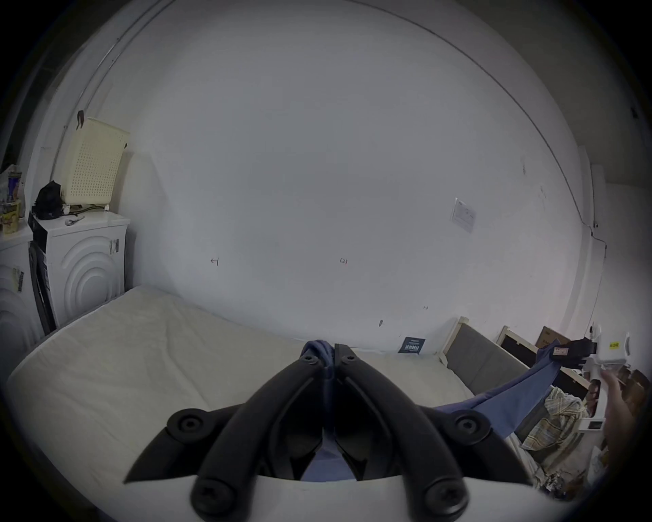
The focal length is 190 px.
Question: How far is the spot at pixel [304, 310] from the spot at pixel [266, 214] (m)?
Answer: around 0.523 m

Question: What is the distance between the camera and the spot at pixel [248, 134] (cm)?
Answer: around 80.0 cm

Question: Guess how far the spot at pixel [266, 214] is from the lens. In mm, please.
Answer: around 892 mm

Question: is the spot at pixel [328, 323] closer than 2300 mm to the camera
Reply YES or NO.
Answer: YES

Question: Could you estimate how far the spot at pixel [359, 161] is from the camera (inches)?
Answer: around 34.8 in

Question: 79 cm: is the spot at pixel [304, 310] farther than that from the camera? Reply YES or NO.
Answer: YES

